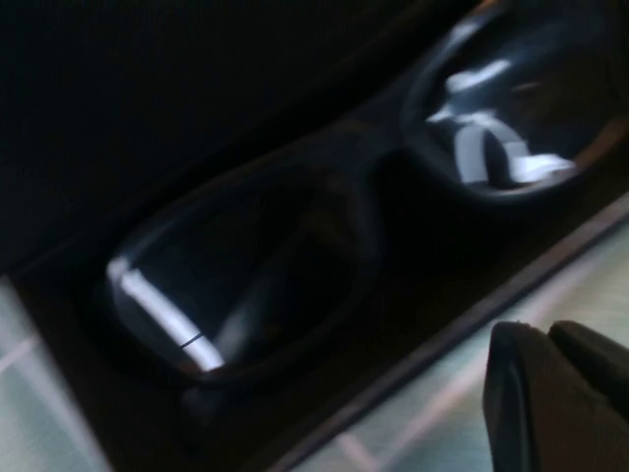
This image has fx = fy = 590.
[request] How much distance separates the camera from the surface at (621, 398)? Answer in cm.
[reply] About 8.2 centimeters
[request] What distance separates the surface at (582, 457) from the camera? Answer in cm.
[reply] About 6.5 centimeters
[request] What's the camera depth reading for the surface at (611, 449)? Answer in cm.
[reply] About 6.7 centimeters
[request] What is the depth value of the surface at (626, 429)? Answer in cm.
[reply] About 7.4 centimeters
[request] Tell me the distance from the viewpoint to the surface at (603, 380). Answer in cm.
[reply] About 8.8 centimeters
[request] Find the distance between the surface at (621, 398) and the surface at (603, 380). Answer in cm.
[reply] About 0.6 centimeters
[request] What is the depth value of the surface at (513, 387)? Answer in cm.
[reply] About 8.6 centimeters
